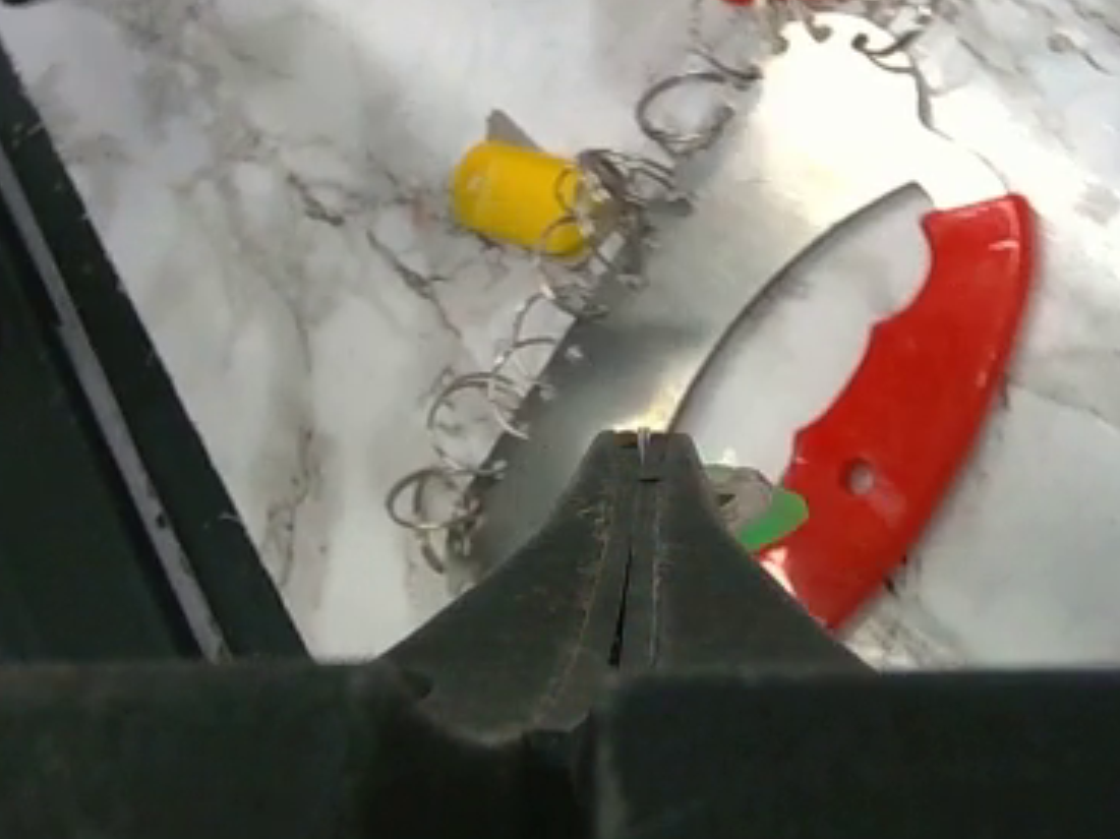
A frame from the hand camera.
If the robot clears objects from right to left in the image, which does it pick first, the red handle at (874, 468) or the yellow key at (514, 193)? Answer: The red handle.
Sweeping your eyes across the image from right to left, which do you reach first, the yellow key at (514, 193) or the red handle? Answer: The red handle.
